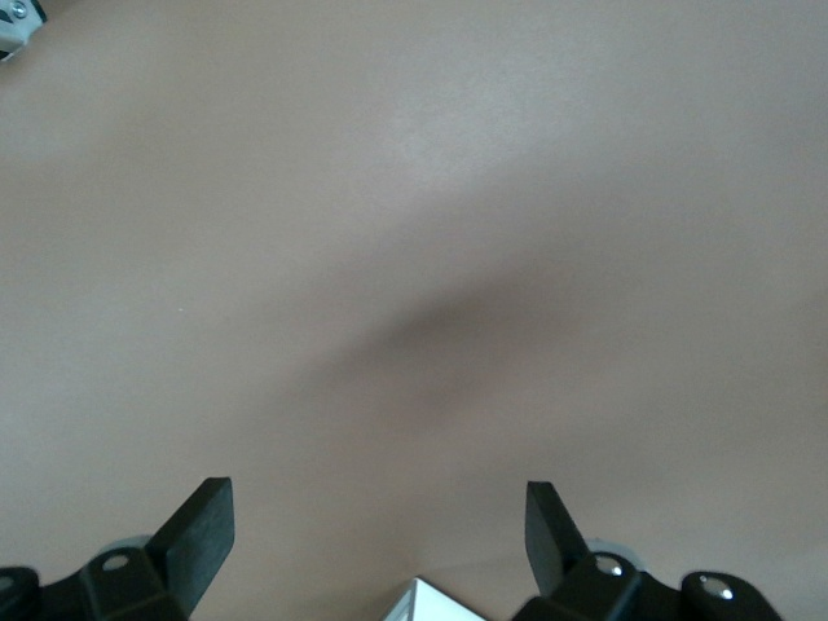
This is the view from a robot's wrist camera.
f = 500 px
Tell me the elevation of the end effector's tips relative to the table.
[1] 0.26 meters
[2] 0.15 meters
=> [1] 0.26 meters
